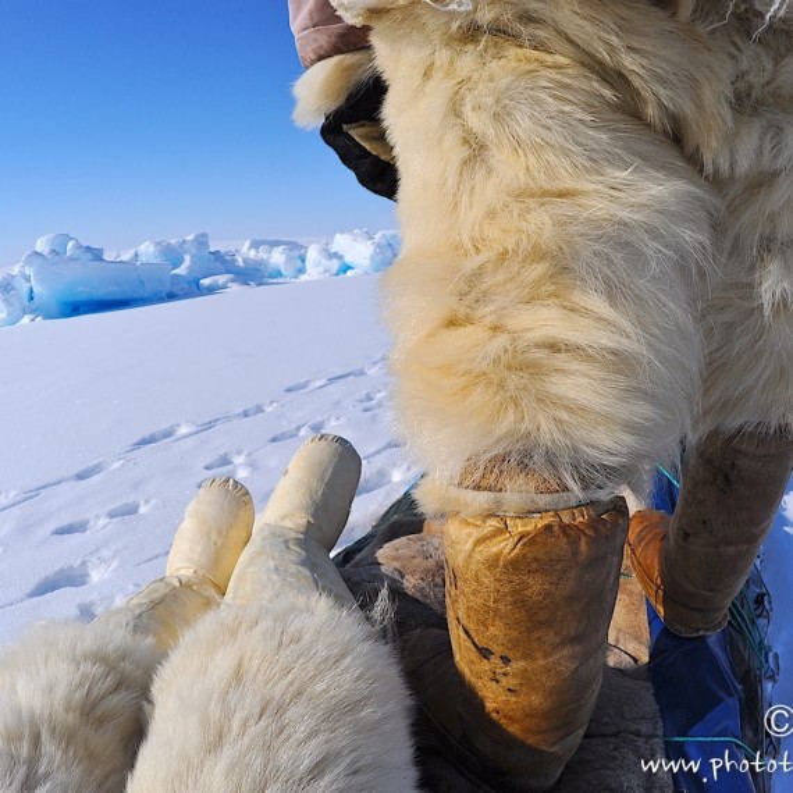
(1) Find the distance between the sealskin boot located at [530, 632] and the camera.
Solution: About 74.3cm
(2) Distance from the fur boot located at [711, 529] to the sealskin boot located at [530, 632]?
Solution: About 39.6cm
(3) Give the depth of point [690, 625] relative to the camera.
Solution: About 113.1cm
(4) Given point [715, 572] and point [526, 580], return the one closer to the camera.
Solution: Point [526, 580]
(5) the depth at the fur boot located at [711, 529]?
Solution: About 102.6cm
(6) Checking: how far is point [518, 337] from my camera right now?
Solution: About 69.7cm
